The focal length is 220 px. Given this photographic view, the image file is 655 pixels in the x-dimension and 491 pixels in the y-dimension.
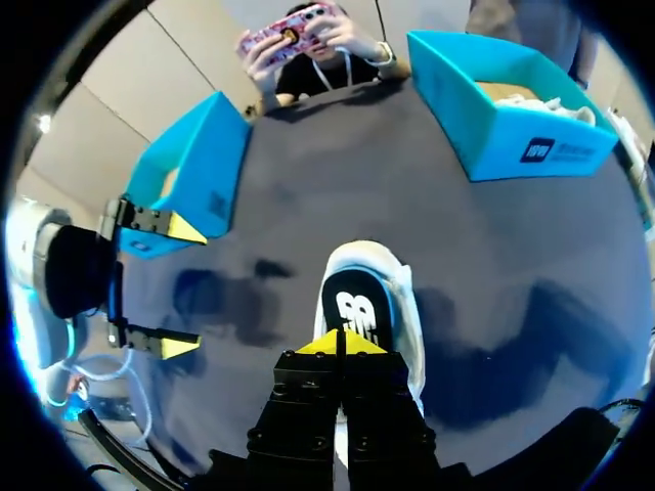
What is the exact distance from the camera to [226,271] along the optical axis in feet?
1.071

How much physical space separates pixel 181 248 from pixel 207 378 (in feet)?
0.919

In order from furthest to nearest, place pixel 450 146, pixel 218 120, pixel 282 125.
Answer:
pixel 282 125, pixel 218 120, pixel 450 146

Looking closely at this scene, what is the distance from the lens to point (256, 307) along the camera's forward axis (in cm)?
29.4

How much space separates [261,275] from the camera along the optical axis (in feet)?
1.005

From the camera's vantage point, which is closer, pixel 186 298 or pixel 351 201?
pixel 351 201

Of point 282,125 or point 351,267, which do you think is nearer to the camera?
point 351,267

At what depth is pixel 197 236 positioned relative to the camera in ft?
0.475

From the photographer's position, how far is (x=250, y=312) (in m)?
0.294

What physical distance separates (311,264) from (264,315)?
102 mm

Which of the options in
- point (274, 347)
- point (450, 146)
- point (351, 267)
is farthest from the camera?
point (450, 146)

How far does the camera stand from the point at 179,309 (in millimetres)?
335

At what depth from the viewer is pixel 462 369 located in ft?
0.672

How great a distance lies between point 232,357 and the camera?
280mm

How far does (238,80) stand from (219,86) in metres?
0.198

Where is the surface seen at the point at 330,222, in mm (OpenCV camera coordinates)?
(-17, -41, 304)

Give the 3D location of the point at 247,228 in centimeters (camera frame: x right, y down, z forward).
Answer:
(-16.1, -3.9, 34.1)

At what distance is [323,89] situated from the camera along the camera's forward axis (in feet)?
2.117

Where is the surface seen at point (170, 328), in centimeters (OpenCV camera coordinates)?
(-36.7, 16.5, 33.0)

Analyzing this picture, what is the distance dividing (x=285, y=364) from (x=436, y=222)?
25.5 centimetres

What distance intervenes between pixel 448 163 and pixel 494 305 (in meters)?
0.218

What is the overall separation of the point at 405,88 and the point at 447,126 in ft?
0.582

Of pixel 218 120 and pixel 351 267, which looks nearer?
pixel 351 267
